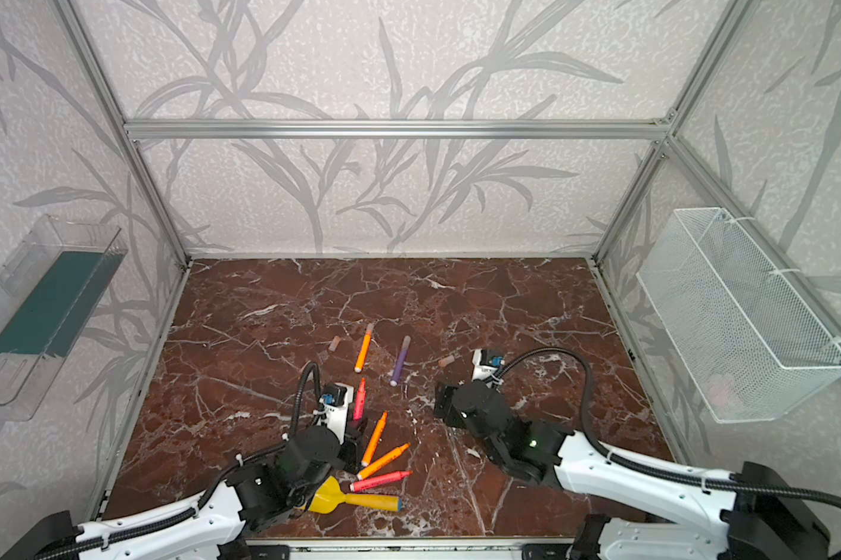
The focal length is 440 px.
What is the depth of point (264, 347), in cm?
105.2
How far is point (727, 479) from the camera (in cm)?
45.6
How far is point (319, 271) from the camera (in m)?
1.214
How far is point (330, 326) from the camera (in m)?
1.093
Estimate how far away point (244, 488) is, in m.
0.588
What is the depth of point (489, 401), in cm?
61.0
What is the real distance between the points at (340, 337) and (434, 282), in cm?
30.6
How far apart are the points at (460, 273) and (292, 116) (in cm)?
58.7
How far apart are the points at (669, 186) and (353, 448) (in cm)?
91.9
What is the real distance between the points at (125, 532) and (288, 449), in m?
0.202
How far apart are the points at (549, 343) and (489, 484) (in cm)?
38.1
